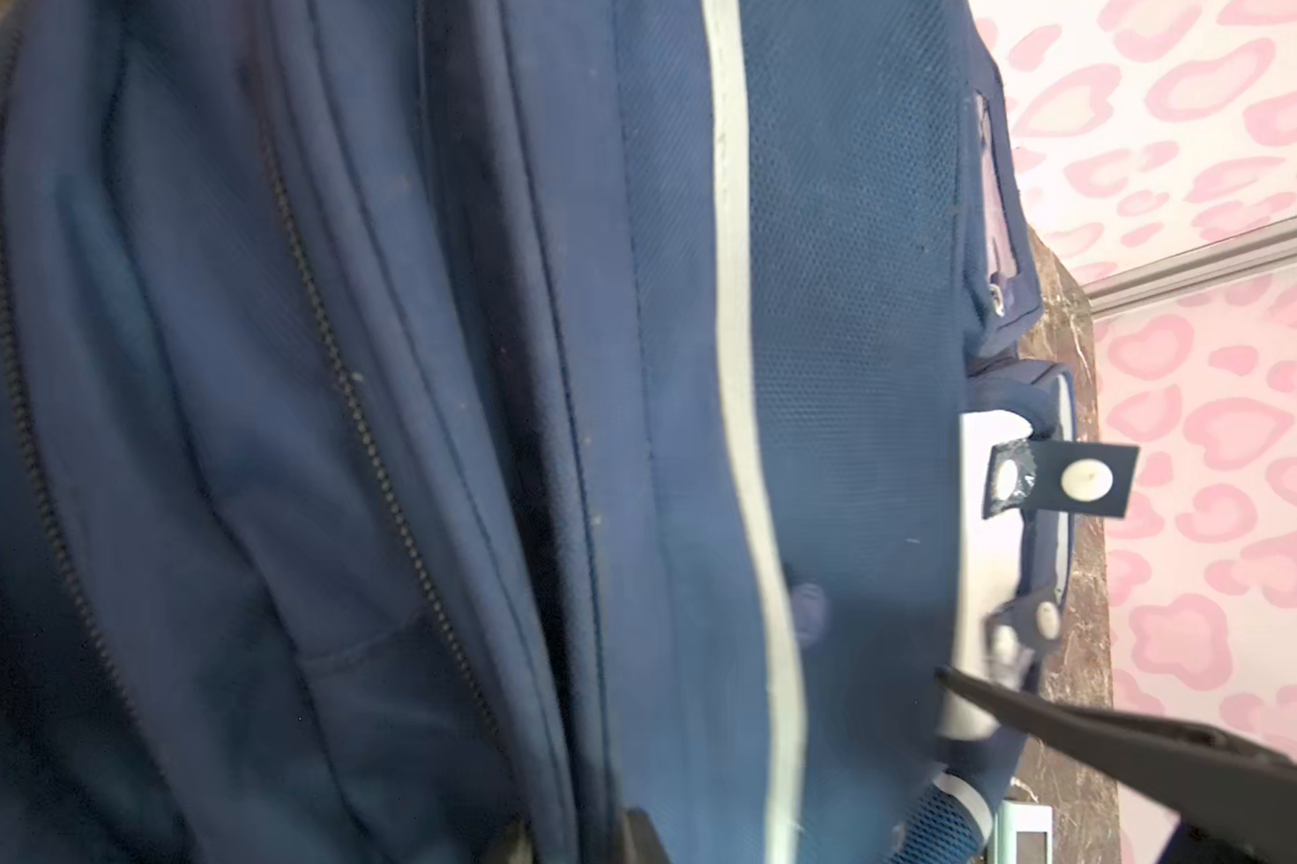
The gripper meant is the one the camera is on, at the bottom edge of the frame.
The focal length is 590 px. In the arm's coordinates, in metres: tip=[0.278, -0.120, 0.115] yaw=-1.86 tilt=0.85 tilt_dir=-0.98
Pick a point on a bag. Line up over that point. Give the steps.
Bag: pixel (234, 614)
Spot straight below the gripper: (568, 848)
Offset right in the image ≈ -0.045 m
Offset up in the image ≈ 0.035 m
Image right, in the arm's axes = (cos(yaw), sin(yaw)) = (cos(-1.86), sin(-1.86)) = (-0.285, -0.958)
Image up, in the arm's axes = (-sin(yaw), cos(yaw)) = (0.958, -0.285)
Move = offset right × image right + offset up × image up = -0.045 × (-0.285, -0.958) + 0.035 × (0.958, -0.285) = (0.046, 0.033) m
New position = tip + move = (0.278, -0.120) + (0.046, 0.033) = (0.324, -0.087) m
Length of the move = √(0.046² + 0.033²) = 0.057 m
Lined up already (within 0.02 m)? 0.057 ≥ 0.02, so no
